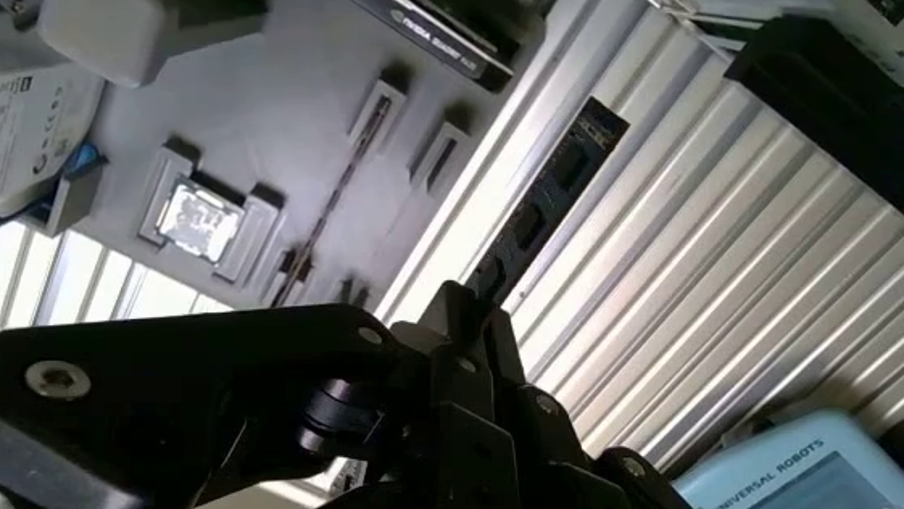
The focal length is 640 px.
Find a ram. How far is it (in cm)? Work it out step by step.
Pixel: (548, 206)
Endpoints: (481, 297), (610, 110)
Size in pixels = sqrt((610 - 481)^2 + (297 - 110)^2) = 227 px
Real size ≈ 5.0 cm
Distance = focal length * real size / size in pixels = 640 * 5.0 / 227 = 14.1 cm
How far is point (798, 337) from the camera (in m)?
0.387
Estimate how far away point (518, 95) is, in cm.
31.7
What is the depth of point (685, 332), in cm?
38.6
